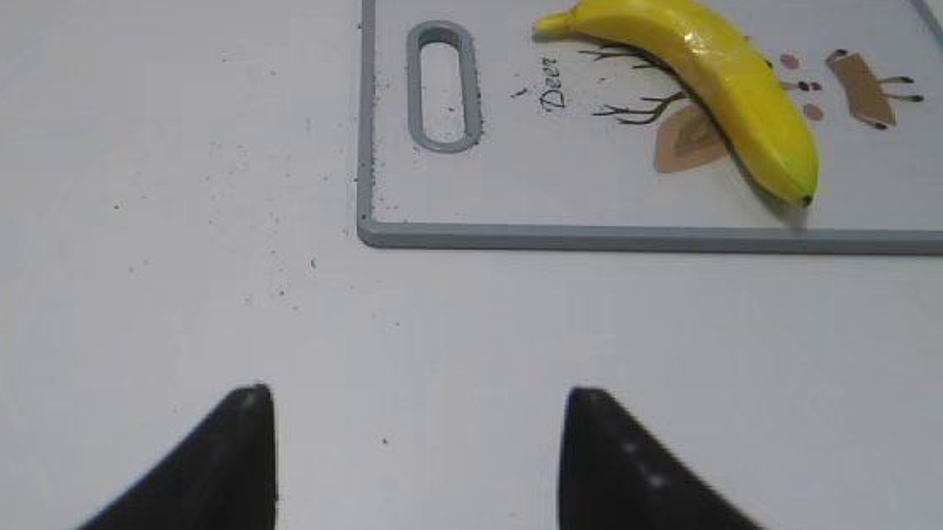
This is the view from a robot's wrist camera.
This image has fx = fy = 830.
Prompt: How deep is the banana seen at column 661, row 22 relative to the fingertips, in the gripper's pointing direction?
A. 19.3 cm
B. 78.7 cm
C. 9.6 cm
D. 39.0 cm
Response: D.

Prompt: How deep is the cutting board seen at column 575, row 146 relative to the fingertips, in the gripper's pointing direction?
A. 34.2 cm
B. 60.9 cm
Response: A.

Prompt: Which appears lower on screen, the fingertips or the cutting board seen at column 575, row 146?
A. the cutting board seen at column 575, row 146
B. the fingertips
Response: B.

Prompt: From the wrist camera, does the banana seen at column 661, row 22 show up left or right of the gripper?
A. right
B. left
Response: A.

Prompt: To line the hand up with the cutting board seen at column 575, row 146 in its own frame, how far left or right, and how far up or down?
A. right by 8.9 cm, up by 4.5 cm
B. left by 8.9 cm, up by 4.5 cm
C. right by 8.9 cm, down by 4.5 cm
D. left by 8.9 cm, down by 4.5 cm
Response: C.

